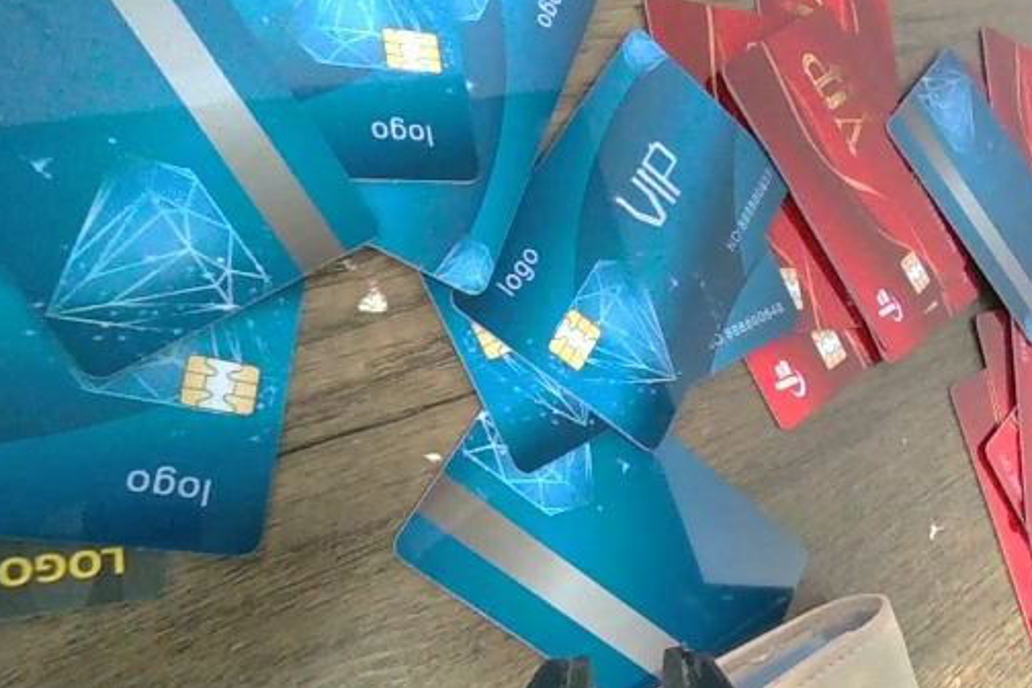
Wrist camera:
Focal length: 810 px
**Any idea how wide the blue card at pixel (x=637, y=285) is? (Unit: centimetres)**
6.9 cm

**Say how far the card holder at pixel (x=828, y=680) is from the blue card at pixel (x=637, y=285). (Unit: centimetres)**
9.3 cm

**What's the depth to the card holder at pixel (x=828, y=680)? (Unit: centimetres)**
16.7 cm

